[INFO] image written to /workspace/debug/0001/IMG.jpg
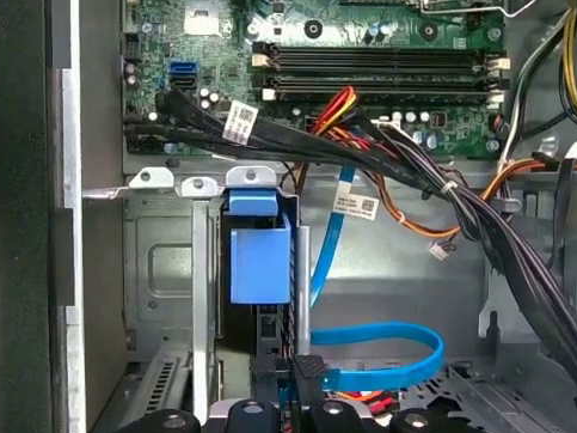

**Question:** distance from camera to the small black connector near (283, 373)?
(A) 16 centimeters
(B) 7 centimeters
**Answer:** (A)

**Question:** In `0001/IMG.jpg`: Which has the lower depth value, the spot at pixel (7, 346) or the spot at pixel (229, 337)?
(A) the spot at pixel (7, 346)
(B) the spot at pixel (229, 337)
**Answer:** (A)

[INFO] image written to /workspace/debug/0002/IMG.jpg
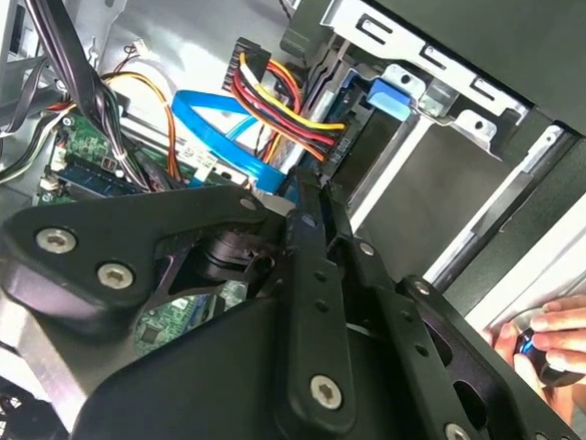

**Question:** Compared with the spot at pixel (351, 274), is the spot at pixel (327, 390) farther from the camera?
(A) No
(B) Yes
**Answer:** (A)

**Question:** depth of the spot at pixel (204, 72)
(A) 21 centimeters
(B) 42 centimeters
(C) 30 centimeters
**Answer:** (C)

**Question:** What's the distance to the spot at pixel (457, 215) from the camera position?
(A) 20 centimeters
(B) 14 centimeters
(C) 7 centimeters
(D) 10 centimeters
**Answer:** (A)

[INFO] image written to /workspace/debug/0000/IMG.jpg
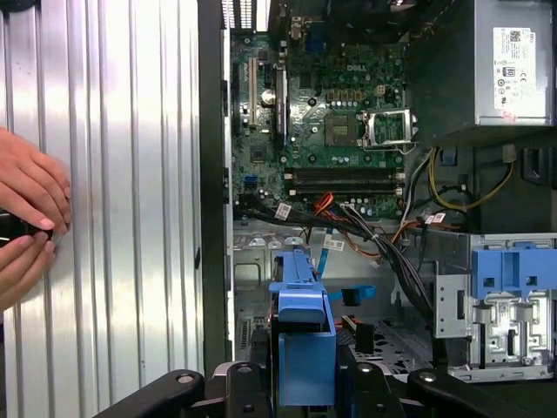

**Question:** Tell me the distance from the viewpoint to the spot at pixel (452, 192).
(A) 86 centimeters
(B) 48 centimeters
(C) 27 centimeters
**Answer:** (B)

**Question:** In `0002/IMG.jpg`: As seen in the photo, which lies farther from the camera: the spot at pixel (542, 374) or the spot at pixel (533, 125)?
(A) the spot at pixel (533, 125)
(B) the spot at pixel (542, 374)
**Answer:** (B)

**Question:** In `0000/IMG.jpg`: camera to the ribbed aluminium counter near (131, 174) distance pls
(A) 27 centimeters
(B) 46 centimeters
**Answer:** (B)

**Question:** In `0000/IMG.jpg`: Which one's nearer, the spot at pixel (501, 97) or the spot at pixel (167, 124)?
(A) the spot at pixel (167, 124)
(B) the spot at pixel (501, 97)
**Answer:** (B)

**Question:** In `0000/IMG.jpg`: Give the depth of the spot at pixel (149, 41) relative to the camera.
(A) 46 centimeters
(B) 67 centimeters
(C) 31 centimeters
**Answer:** (A)

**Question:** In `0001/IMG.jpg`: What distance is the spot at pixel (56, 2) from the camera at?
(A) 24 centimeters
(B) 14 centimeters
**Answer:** (B)

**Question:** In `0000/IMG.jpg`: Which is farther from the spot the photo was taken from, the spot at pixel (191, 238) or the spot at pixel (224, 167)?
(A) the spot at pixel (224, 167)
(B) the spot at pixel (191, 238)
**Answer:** (B)

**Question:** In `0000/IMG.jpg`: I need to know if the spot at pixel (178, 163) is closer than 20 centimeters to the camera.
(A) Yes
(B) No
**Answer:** (B)

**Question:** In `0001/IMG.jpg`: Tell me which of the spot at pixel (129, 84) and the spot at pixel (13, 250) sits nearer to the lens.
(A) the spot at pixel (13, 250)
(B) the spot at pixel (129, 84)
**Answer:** (A)

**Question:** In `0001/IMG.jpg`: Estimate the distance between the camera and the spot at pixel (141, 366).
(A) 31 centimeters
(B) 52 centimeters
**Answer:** (A)

